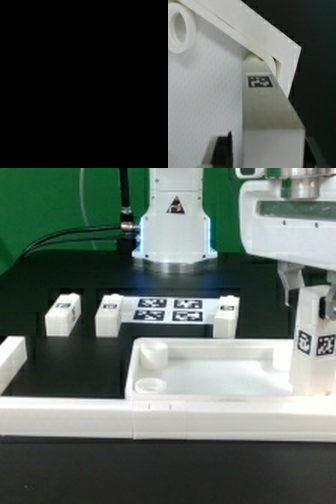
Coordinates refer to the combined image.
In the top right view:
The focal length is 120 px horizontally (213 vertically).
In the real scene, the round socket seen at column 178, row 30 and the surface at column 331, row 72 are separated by 23.6 centimeters, point to point.
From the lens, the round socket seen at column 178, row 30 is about 16.5 centimeters away.
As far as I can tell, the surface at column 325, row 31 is 18.5 centimeters from the camera.
